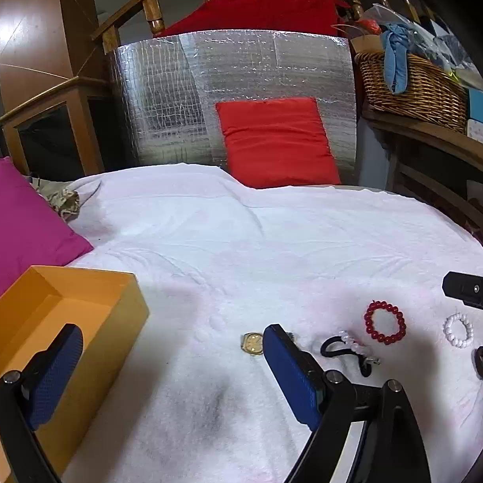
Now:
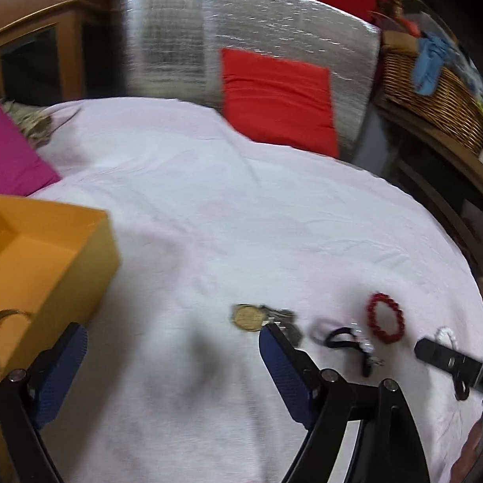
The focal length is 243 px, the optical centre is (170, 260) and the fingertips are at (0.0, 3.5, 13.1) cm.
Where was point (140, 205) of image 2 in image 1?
[162, 265]
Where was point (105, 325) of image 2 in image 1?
[137, 359]
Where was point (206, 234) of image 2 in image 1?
[218, 282]
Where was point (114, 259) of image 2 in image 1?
[143, 310]
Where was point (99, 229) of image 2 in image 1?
[130, 287]
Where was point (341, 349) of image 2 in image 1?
[340, 357]
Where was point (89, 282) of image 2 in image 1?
[124, 329]
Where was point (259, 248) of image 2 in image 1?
[263, 286]
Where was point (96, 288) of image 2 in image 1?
[130, 333]
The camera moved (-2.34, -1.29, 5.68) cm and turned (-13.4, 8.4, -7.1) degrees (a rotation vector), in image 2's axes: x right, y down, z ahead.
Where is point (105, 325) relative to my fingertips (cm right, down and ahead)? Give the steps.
In image 1: (137, 359)
Lens distortion: too large to triangulate
Depth ≈ 18.7 cm
Right of the camera ≈ -5.3 cm
Down from the camera ≈ 5.3 cm
Offset = (right, down, depth) - fingertips = (-5.3, 5.3, 18.7) - (0.0, 3.5, 13.1) = (-5.3, 1.8, 5.6) cm
Would closing now pinch that exact spot? no
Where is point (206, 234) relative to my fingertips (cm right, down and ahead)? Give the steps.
In image 1: (218, 282)
Lens distortion: small
Corrected for the turn = (218, 282) rotated by (13.4, -8.4, 7.1) degrees = (182, 229)
Disparity in x = 182 - 206 = -24 px
Pixels from centre = 182 - 170 = 12 px
Depth = (focal length × move right - pixels from centre × move ahead) / disparity = (243 × (-2.34) - 12 × 5.68) / (-24) = (-568.62 - 68.16) / (-24) = -636.78 / (-24) = 26.5 cm
Right of the camera = (x - centre x) × depth / focal length = (206 - 170) × 26.5 / 243 = 3.9 cm
Down from the camera = (y - centre y) × depth / focal length = (234 - 260) × 26.5 / 243 = -2.8 cm
Offset = (right, down, depth) - fingertips = (3.9, -2.8, 26.5) - (0.0, 3.5, 13.1) = (3.9, -6.3, 13.4) cm
Would closing now pinch that exact spot? no
